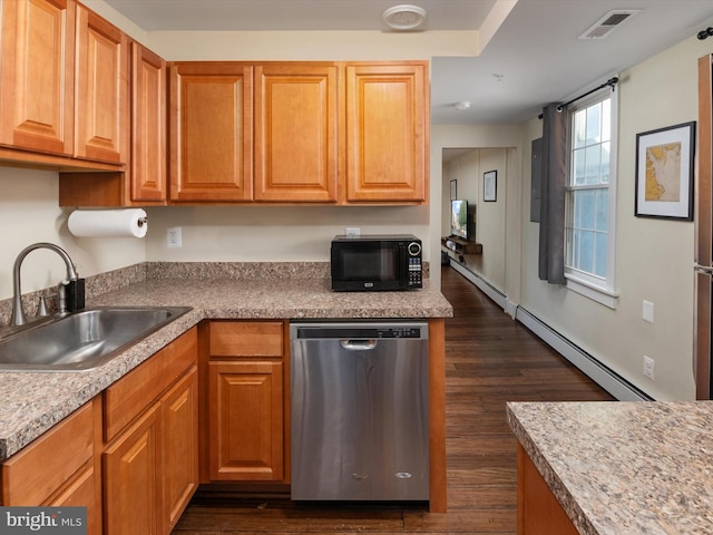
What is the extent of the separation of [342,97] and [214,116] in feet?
2.09

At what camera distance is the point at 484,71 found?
3.51 meters

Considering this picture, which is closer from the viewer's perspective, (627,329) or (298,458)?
(298,458)

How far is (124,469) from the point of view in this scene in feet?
5.01

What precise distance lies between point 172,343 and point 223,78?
1364 mm

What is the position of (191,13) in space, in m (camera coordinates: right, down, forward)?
(-0.83, -1.28, 2.62)

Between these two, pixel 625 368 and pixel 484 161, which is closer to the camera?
pixel 625 368

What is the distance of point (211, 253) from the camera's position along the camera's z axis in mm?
2971

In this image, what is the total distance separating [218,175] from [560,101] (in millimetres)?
3317

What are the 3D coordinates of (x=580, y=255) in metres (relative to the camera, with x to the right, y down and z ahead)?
(1.91, -0.10, 4.42)

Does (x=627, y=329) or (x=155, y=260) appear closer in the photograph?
(x=155, y=260)

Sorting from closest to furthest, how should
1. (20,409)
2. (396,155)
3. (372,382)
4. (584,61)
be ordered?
(20,409) < (372,382) < (396,155) < (584,61)

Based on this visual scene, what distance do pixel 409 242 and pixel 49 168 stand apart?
1555 millimetres

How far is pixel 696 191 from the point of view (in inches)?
86.3

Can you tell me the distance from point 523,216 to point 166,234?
13.7 feet

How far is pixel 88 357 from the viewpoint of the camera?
1.97 metres

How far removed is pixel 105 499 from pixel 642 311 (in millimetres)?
3186

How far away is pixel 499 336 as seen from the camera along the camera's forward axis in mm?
5254

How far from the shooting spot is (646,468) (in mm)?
793

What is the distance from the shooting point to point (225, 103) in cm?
255

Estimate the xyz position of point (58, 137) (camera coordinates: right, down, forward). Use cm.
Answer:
(-97, -42, 169)

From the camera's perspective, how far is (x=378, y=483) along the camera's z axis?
2.20 meters

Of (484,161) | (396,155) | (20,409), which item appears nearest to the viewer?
(20,409)
